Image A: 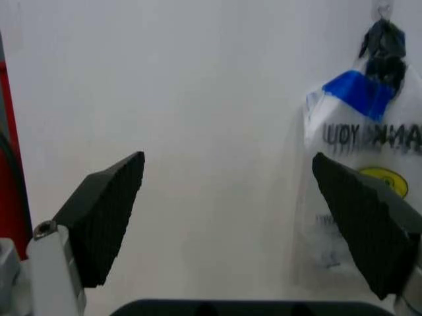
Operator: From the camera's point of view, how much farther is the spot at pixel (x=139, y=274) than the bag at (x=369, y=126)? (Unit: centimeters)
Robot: about 9.9 cm
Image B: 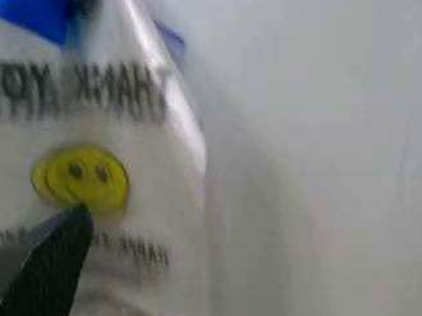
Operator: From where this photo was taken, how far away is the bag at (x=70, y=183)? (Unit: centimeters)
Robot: about 50.2 cm
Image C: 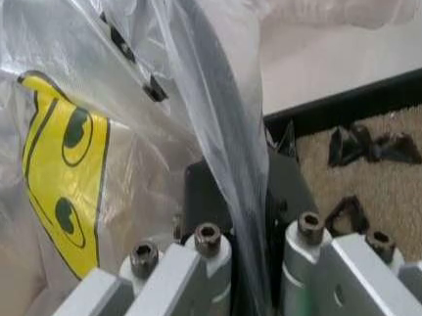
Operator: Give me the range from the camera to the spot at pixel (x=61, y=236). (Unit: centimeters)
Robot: about 15.8 cm
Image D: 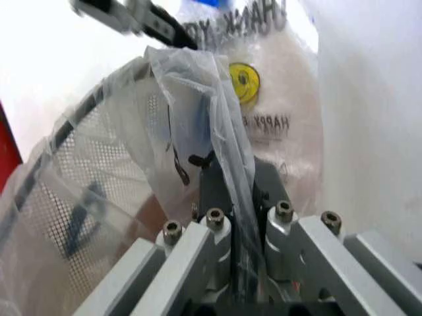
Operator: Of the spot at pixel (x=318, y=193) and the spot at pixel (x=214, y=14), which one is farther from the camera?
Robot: the spot at pixel (x=214, y=14)
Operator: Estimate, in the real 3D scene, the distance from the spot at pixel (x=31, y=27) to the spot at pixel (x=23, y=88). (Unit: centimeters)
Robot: about 15.4 cm
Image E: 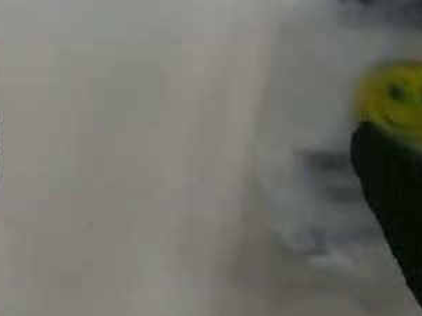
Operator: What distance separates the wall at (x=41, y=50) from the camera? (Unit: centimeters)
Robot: about 43.2 cm
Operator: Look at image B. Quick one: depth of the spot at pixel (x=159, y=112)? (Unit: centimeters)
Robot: about 43.1 cm
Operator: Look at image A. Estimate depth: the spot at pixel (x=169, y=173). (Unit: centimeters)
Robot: about 49.2 cm
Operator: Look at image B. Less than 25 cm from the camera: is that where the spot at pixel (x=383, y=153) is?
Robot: nope
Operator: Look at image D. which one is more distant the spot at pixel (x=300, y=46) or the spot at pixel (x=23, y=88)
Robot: the spot at pixel (x=23, y=88)
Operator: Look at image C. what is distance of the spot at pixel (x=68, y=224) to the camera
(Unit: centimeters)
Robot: about 15.2 cm
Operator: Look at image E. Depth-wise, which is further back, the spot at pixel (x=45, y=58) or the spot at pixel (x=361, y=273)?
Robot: the spot at pixel (x=361, y=273)
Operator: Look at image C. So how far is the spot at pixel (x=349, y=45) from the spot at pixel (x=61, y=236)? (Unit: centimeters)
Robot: about 43.4 cm
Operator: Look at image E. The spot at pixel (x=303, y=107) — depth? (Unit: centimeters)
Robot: about 46.5 cm
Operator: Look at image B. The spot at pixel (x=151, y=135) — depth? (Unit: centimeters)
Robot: about 44.5 cm
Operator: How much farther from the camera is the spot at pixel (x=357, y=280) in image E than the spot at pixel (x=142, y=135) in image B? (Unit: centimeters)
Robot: 9.5 cm
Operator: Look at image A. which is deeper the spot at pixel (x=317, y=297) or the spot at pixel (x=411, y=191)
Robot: the spot at pixel (x=317, y=297)
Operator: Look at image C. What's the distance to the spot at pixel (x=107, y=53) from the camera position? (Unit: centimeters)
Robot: about 13.2 cm
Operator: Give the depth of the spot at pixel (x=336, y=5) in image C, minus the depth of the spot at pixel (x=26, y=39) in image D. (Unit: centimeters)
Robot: -24.9 cm
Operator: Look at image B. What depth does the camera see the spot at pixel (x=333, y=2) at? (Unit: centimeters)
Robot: about 48.8 cm
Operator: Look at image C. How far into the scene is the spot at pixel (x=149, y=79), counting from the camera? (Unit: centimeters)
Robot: about 12.5 cm
